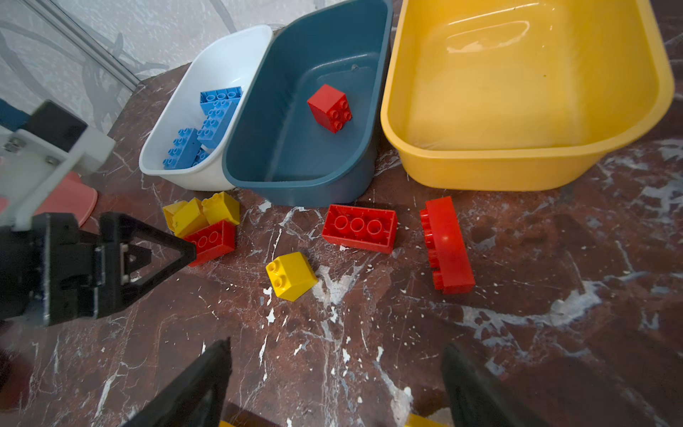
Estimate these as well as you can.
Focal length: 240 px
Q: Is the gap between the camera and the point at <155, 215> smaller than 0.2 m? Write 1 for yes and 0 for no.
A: 0
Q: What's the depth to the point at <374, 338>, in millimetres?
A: about 196 mm
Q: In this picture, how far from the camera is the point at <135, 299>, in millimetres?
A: about 178 mm
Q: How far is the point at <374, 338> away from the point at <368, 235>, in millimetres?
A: about 80 mm
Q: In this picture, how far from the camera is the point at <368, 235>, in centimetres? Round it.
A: about 22 cm
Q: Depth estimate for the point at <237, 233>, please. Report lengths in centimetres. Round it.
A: about 30 cm
